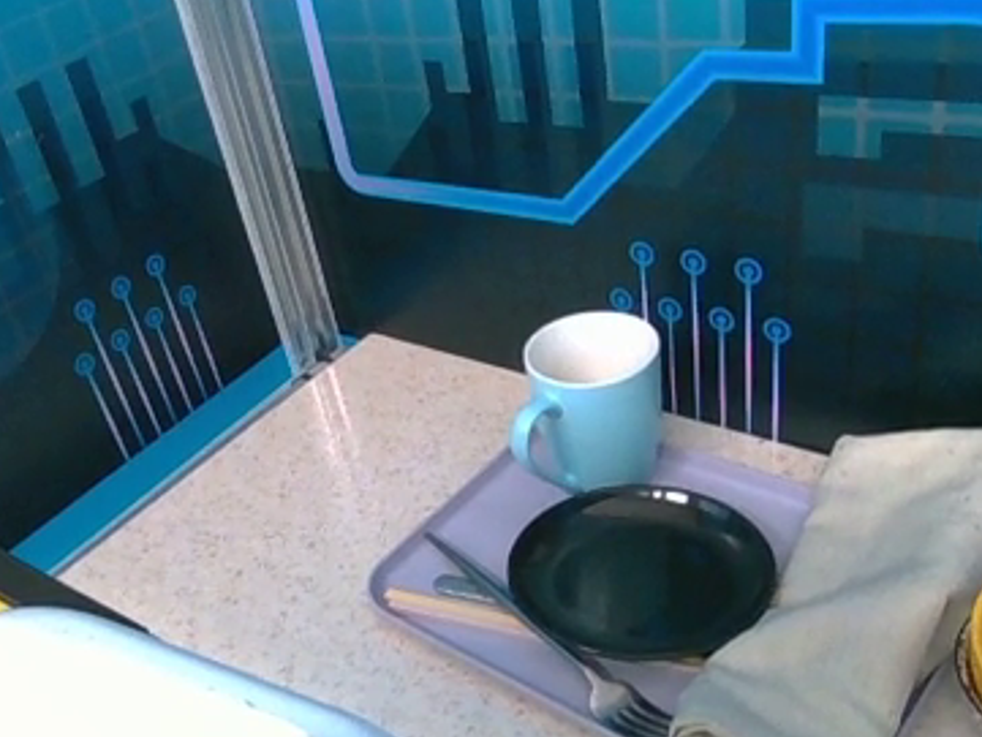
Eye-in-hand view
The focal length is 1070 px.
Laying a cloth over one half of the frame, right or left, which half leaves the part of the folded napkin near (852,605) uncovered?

left

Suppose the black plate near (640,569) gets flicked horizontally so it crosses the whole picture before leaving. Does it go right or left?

left

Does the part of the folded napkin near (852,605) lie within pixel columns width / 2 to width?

yes

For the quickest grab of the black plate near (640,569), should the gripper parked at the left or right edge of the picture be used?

right

